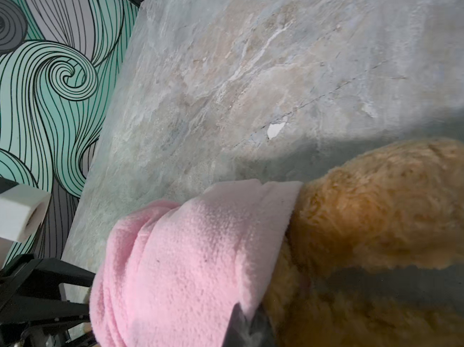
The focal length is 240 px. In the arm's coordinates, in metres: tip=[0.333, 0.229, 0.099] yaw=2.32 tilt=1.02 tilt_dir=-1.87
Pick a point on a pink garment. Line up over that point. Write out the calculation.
Pink garment: at (190, 261)
Spot straight below the gripper: (335, 298)
Gap right in the picture ~ -0.021 m
Gap up in the picture ~ 0.019 m
Picture right, in the arm's axes = (cos(yaw), sin(yaw)) = (cos(2.32), sin(2.32)) = (-0.681, 0.732)
Picture up, in the arm's axes = (-sin(yaw), cos(yaw)) = (-0.732, -0.681)
Move = gap right * picture right + gap up * picture up = -0.021 * (-0.681, 0.732) + 0.019 * (-0.732, -0.681) = (0.000, -0.028) m
Target = tip + move = (0.333, 0.229) + (0.000, -0.028) = (0.333, 0.201) m
Length of the move = sqrt(0.000**2 + (-0.028)**2) = 0.028 m
Already lined up (within 0.02 m)? 0.028 >= 0.02, so no
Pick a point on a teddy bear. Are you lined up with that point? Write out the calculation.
Teddy bear: at (406, 208)
Spot straight below the gripper: (335, 298)
Gap right in the picture ~ 0.058 m
Gap up in the picture ~ 0.037 m
Picture right, in the arm's axes = (cos(yaw), sin(yaw)) = (cos(2.32), sin(2.32)) = (-0.681, 0.732)
Picture up, in the arm's axes = (-sin(yaw), cos(yaw)) = (-0.732, -0.681)
Move = gap right * picture right + gap up * picture up = 0.058 * (-0.681, 0.732) + 0.037 * (-0.732, -0.681) = (-0.067, 0.017) m
Target = tip + move = (0.333, 0.229) + (-0.067, 0.017) = (0.266, 0.246) m
Length of the move = sqrt((-0.067)**2 + 0.017**2) = 0.069 m
Lined up (within 0.02 m)? 0.069 >= 0.02, so no
